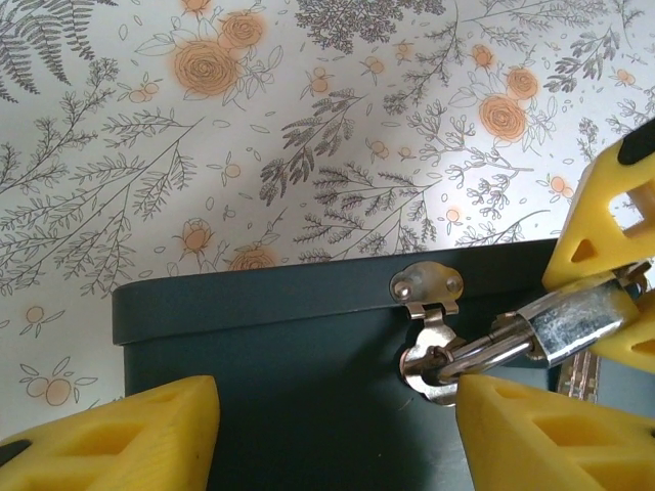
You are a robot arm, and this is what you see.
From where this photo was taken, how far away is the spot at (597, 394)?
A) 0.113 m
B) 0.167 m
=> A)
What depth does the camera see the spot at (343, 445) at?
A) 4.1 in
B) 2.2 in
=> A)
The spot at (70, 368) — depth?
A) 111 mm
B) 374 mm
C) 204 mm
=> C)
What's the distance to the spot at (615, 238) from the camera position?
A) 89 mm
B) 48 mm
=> A)
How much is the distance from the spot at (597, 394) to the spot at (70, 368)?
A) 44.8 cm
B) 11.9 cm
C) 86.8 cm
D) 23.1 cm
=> D)
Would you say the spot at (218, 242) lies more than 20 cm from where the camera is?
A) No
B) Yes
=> B)
